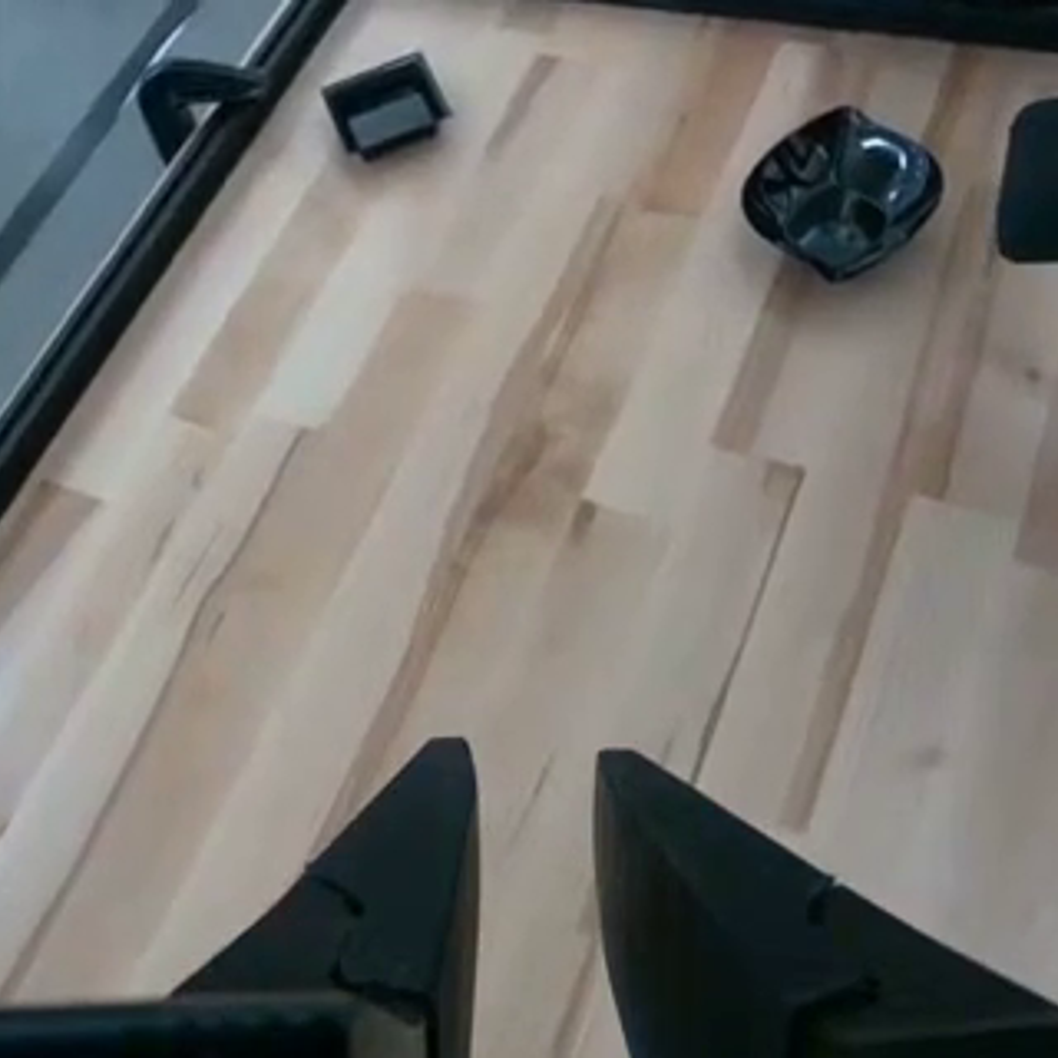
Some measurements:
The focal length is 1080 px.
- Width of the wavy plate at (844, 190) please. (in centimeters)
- About 7.9 centimeters.
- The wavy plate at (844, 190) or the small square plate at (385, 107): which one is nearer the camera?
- The wavy plate.
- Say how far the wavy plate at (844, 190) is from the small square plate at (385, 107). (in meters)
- About 0.259 meters.
